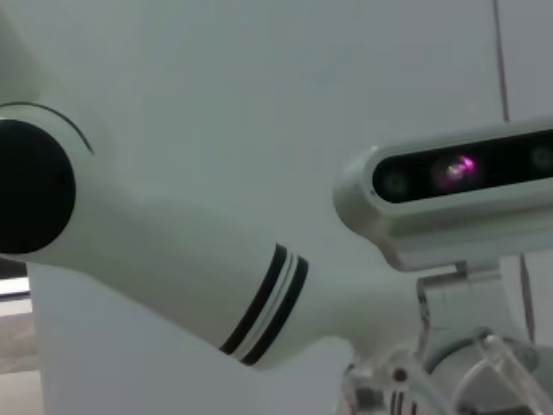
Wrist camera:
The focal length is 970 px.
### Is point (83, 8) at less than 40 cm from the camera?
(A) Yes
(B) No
B

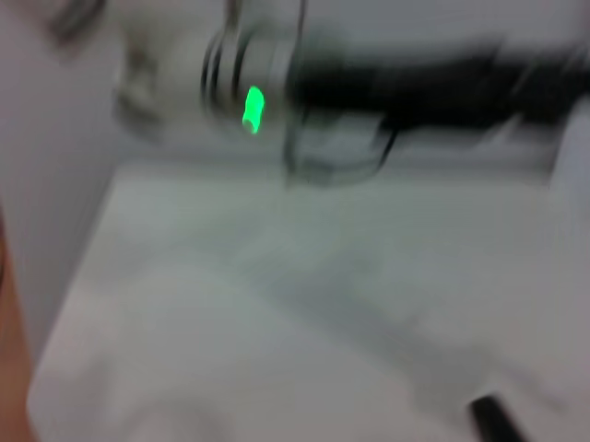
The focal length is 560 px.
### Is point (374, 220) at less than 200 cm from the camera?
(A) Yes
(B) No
A

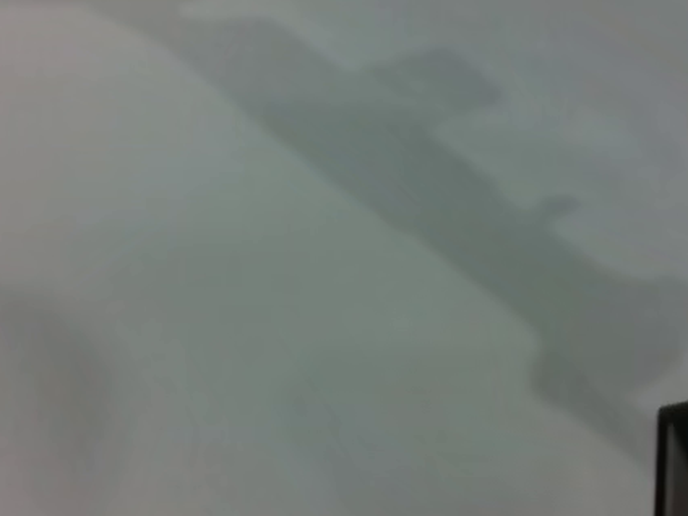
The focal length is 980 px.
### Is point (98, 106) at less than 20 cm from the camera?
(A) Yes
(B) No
B

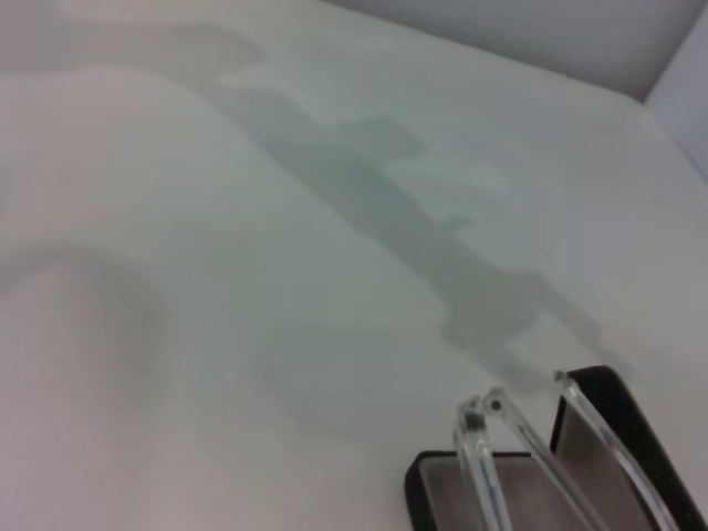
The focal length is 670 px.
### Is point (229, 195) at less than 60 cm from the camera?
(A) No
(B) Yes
B

